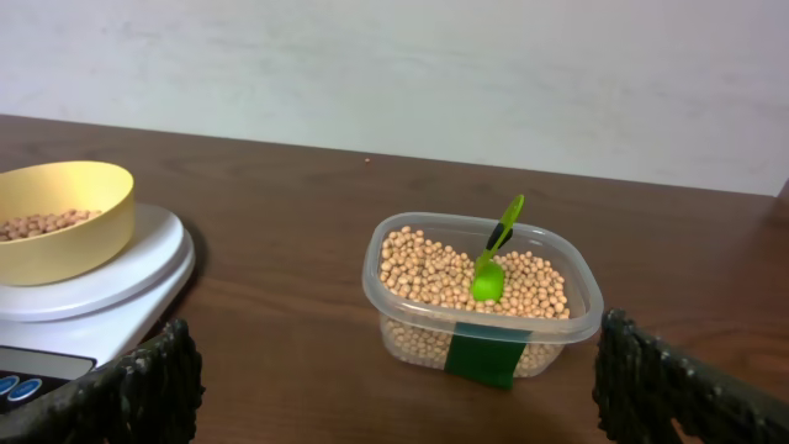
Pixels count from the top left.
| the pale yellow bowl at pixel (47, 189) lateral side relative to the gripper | left |
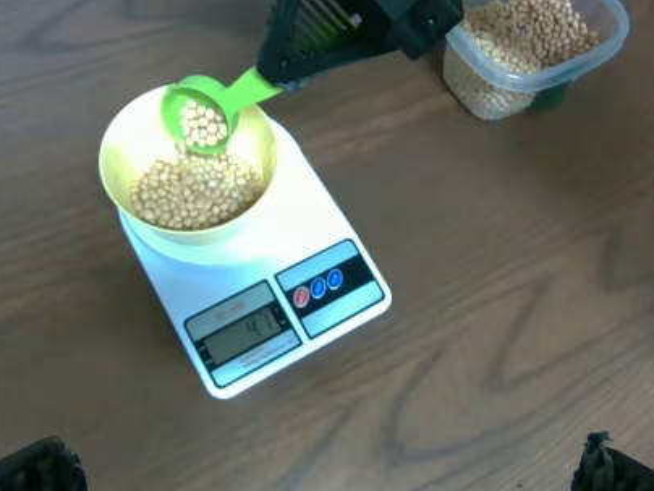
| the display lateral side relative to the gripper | left |
